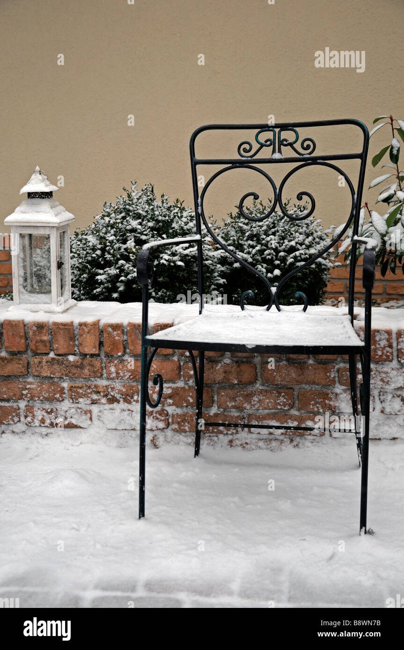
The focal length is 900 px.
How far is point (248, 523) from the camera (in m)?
2.108
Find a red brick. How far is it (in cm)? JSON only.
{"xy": [255, 398], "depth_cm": 245.7}
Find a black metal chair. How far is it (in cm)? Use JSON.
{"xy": [264, 318], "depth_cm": 233.1}
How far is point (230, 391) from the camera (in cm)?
246.7
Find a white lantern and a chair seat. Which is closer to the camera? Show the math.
White lantern: pixel (41, 249), depth: about 254.1 cm
Chair seat: pixel (260, 330), depth: about 217.8 cm
Compare the depths: 217.8 < 254.1
Answer: chair seat
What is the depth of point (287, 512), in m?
2.148
